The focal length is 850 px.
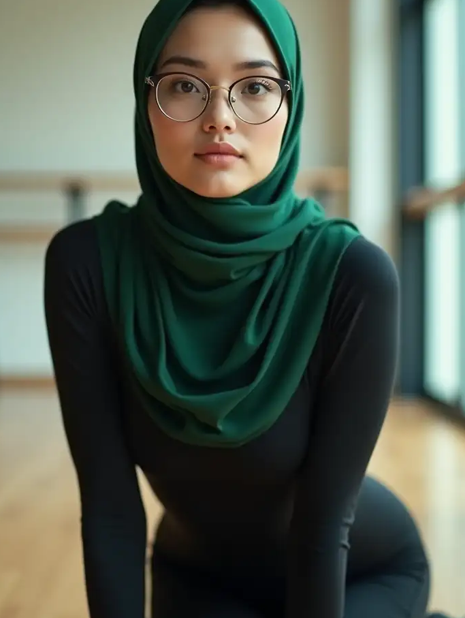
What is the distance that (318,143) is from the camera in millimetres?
4984

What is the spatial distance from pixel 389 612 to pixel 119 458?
0.44m

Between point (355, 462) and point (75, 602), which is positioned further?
point (75, 602)

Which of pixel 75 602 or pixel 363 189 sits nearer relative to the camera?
pixel 75 602

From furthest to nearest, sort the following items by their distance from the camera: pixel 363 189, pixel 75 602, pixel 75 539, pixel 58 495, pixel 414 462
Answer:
pixel 363 189 > pixel 414 462 > pixel 58 495 > pixel 75 539 > pixel 75 602

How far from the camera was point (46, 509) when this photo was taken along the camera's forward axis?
2229mm

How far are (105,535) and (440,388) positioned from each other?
344 cm

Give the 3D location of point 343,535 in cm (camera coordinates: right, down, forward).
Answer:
(12, 25, 94)

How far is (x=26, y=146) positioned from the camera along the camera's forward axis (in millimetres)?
5083

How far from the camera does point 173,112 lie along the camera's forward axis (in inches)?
35.2

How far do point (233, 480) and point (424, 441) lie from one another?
7.63 feet

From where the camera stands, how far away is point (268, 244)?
36.3 inches

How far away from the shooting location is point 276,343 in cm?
92

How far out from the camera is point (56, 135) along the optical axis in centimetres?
507

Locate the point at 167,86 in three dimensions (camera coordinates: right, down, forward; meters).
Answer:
(-0.07, -0.23, 0.90)

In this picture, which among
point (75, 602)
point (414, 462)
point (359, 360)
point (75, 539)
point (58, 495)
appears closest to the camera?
point (359, 360)

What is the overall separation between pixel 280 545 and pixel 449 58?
3500 millimetres

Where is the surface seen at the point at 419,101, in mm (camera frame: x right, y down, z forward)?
(966, -1073, 4427)

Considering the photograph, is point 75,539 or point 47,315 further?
point 75,539

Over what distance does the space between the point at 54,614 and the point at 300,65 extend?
1050mm

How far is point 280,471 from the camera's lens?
3.22 ft

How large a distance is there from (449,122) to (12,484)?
2.74 meters

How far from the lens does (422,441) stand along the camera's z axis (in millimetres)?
3193
